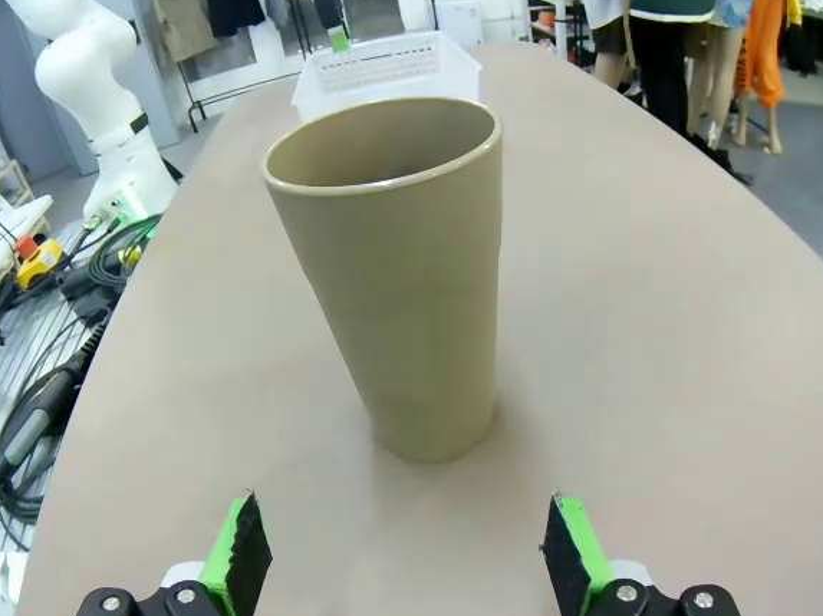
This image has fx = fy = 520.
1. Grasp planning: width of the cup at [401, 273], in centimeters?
Looks like 7cm.
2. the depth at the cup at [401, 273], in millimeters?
About 167mm.
